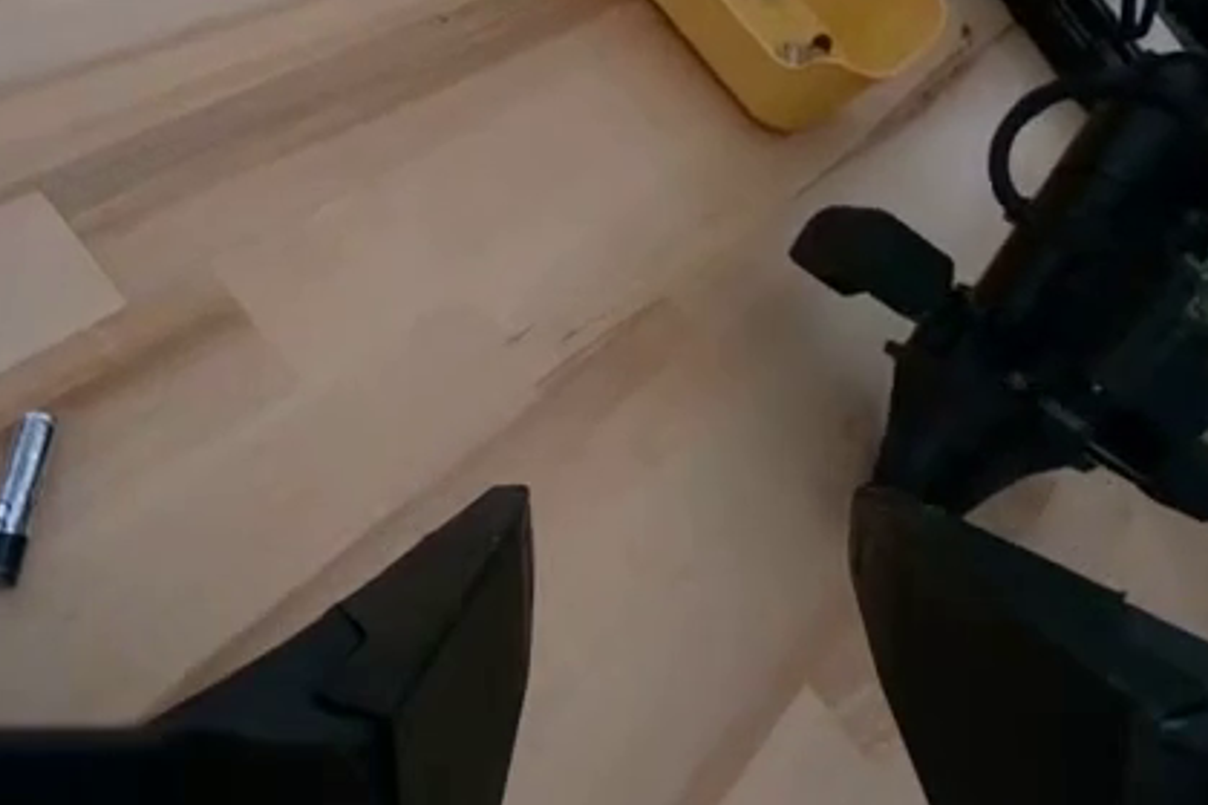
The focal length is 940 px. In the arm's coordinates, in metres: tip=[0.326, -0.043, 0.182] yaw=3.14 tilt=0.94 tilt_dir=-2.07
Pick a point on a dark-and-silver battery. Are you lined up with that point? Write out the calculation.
Dark-and-silver battery: at (12, 497)
Spot straight below the gripper: (275, 680)
Offset right in the picture: about -0.071 m
Offset up in the picture: about 0.038 m
Picture right, in the arm's axes = (cos(yaw), sin(yaw)) = (cos(3.14), sin(3.14)) = (-1.000, 0.002)
Picture up, in the arm's axes = (-sin(yaw), cos(yaw)) = (-0.002, -1.000)
Move = offset right * picture right + offset up * picture up = -0.071 * (-1.000, 0.002) + 0.038 * (-0.002, -1.000) = (0.071, -0.038) m
New position = tip + move = (0.326, -0.043) + (0.071, -0.038) = (0.397, -0.081) m
Distance to move = sqrt(0.071^2 + (-0.038)^2) = 0.081 m
Lined up (within 0.02 m)? 0.081 >= 0.02, so no
